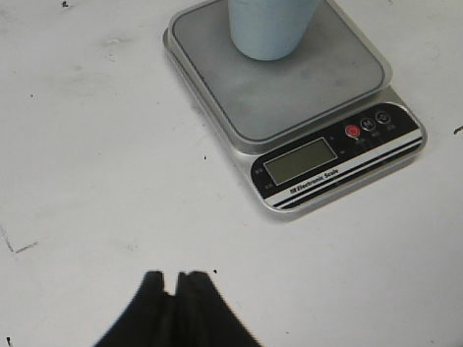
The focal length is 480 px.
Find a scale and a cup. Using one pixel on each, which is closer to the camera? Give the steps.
Scale: at (313, 125), depth ~ 37.4 cm
Cup: at (271, 15), depth ~ 33.5 cm
Comparison: 33.5 < 37.4
Closer: cup
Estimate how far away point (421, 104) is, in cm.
41.6
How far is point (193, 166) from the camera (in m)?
0.393
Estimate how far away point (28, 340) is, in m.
0.336
